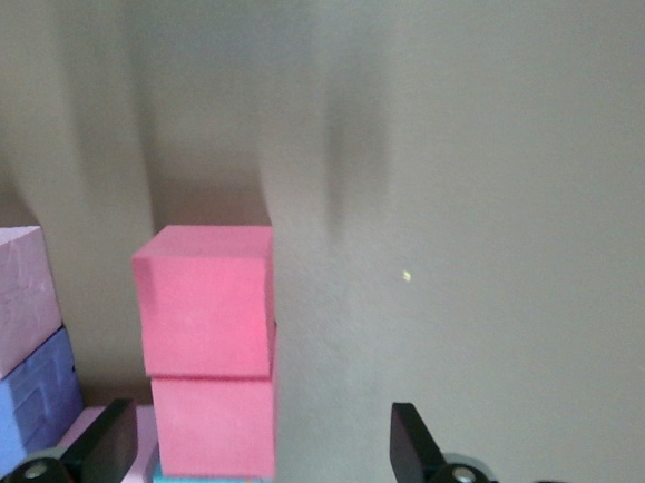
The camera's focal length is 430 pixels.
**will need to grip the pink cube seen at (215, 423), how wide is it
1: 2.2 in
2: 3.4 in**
1

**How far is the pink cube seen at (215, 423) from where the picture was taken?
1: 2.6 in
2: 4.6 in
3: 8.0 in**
3

